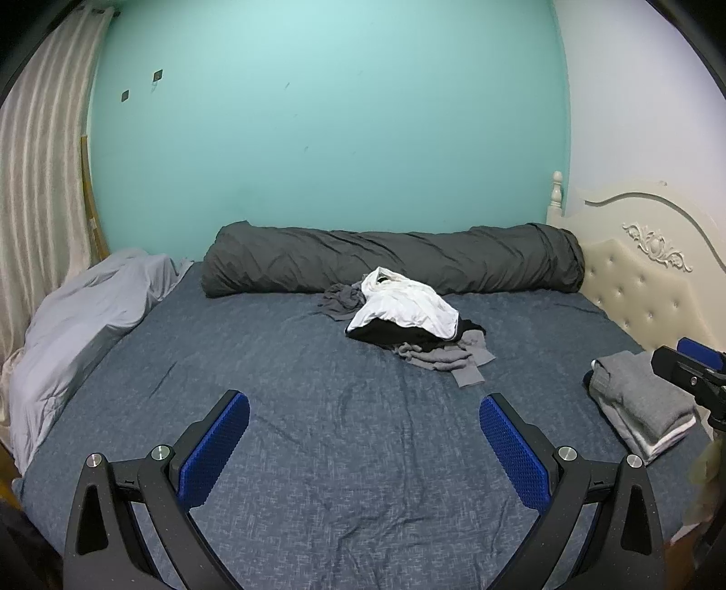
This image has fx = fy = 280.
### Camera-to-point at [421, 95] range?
1.001 metres.

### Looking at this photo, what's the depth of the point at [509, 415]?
0.087 metres.

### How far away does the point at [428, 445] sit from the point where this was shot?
0.529 metres.

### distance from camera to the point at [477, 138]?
1.094 metres.

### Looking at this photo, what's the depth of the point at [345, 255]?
1.107 metres.

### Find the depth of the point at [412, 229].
1.312 metres.

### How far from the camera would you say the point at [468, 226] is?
1.307 metres.

